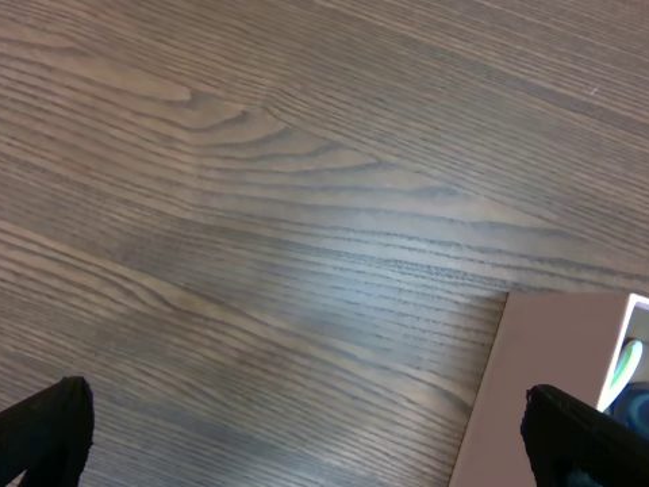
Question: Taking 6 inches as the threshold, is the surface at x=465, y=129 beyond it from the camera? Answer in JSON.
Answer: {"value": true}

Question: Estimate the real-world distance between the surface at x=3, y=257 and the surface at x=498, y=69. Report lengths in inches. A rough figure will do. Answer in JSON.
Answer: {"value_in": 14}

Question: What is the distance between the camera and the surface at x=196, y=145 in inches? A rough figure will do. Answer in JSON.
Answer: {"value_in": 11}

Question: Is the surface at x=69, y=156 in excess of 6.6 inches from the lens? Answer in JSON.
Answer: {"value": true}

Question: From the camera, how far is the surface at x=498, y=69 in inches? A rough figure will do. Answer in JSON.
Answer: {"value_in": 12}

